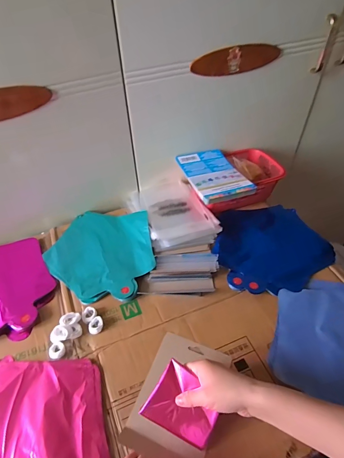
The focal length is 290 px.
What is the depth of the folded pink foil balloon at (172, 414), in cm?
40.3
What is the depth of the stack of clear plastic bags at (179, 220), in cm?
67.9
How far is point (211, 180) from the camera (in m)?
0.643
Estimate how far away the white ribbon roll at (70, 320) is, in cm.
50.6
